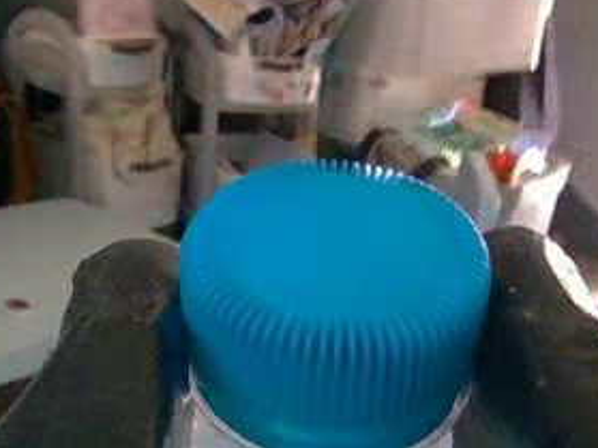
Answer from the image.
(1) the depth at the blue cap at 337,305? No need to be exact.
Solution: 0.08 meters, roughly.
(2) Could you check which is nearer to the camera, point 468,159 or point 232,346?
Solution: That's point 232,346.
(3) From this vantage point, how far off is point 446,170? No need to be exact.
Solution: Point 446,170 sits about 1.59 meters away.
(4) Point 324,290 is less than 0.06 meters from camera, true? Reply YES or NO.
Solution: NO
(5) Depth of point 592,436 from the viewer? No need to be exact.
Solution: About 0.07 meters.
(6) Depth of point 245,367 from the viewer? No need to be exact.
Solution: Around 0.08 meters.
